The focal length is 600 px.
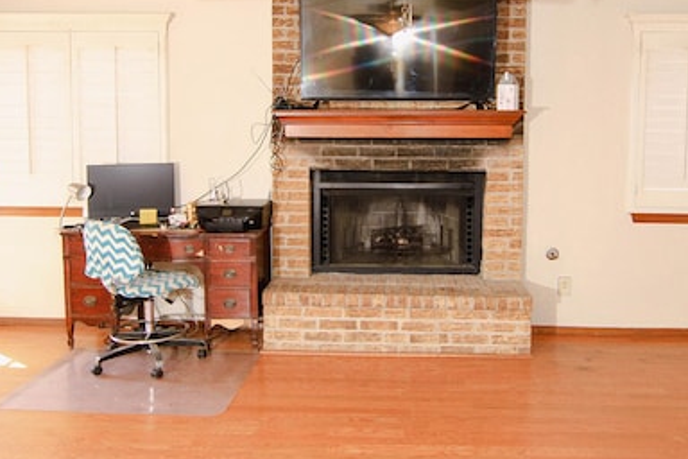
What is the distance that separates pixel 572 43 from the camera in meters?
3.76

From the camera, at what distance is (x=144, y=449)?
279 centimetres

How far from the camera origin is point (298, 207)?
4053 mm

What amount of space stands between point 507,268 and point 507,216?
13.6 inches

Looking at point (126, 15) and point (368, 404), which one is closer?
point (368, 404)

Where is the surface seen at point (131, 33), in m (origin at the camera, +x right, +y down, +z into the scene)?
(-1.41, -1.32, 4.00)

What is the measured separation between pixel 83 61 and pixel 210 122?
36.5 inches

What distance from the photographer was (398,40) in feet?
12.1

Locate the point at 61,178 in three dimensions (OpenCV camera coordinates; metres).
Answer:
(-1.90, -0.36, 4.20)

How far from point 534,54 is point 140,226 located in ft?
9.13

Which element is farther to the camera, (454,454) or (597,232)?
(597,232)

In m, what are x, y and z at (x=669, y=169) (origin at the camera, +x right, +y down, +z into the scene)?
(2.14, -0.39, 3.77)

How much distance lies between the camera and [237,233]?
3.76 meters

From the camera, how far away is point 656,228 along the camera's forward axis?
12.8 feet

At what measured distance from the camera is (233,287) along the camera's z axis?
3797mm

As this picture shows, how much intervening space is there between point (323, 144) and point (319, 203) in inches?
15.7

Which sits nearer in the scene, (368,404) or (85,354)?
(368,404)

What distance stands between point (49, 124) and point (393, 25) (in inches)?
95.4

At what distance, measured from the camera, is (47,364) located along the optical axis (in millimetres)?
3777

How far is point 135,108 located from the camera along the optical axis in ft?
13.5

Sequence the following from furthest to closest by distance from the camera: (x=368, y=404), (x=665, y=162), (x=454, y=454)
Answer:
(x=665, y=162) → (x=368, y=404) → (x=454, y=454)

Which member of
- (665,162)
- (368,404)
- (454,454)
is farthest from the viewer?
(665,162)

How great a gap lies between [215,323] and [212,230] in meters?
0.87
